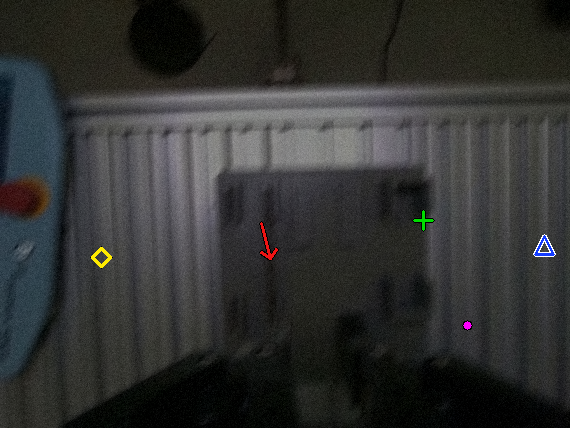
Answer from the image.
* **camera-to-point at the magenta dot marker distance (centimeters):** 35.9
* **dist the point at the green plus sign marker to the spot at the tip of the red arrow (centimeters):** 15.7
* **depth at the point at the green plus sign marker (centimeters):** 35.0
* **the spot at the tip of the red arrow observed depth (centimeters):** 34.6
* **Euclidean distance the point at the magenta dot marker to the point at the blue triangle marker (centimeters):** 11.3
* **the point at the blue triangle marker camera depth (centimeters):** 35.6
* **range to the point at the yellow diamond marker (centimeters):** 35.2
